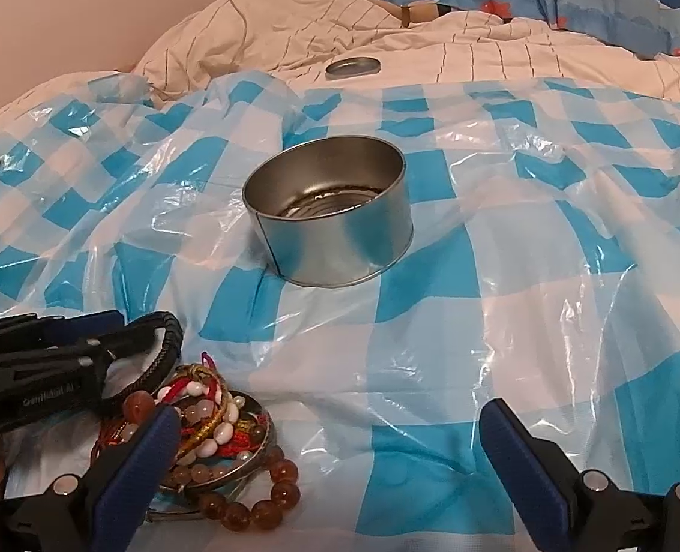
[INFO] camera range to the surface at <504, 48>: 56.3 centimetres
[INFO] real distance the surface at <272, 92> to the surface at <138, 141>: 23.0 centimetres
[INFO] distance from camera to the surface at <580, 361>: 13.4 centimetres
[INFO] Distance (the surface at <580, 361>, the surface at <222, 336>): 18.5 centimetres
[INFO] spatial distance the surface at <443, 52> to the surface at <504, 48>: 12.2 centimetres
